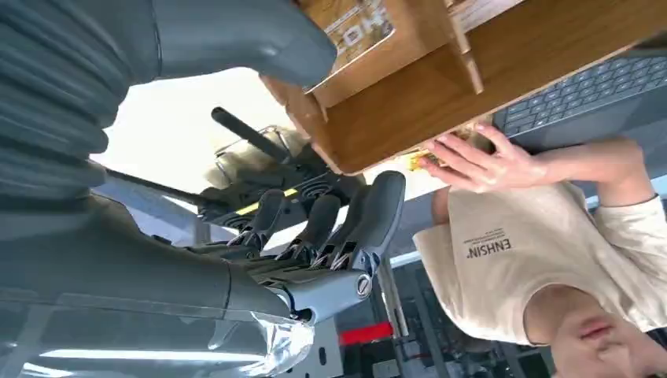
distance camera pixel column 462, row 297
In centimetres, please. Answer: 72.5 cm
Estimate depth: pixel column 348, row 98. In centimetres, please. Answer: 25.1 cm
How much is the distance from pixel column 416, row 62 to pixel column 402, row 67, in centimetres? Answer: 1.0 cm
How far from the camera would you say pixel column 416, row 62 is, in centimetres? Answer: 23.1 cm
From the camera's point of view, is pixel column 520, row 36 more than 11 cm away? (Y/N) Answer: Y
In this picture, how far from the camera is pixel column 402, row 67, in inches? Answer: 9.3 in
